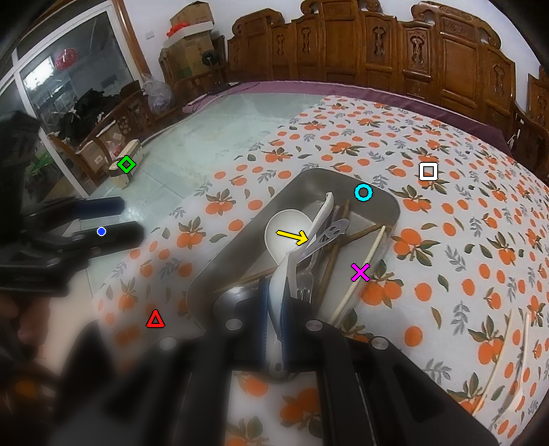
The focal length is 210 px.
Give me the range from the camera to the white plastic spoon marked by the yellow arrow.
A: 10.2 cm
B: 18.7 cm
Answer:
B
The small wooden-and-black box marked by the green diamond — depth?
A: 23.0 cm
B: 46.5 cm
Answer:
B
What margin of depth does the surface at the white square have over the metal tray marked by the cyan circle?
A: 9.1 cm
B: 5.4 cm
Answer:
B
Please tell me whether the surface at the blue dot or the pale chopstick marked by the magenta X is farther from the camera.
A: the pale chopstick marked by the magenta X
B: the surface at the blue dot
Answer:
A
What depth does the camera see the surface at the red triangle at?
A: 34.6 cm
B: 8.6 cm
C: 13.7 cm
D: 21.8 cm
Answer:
D
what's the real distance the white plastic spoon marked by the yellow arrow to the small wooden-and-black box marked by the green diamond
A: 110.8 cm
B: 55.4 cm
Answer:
B
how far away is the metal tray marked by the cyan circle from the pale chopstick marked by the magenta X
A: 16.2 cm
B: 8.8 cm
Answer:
B
